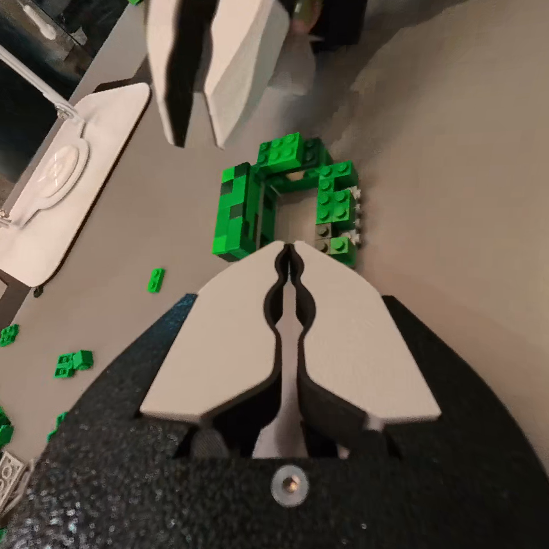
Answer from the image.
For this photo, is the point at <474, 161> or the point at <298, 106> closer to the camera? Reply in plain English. The point at <474, 161> is closer to the camera.
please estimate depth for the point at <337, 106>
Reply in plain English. Approximately 0.185 m.
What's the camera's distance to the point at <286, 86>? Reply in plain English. I'd say 0.143 m.
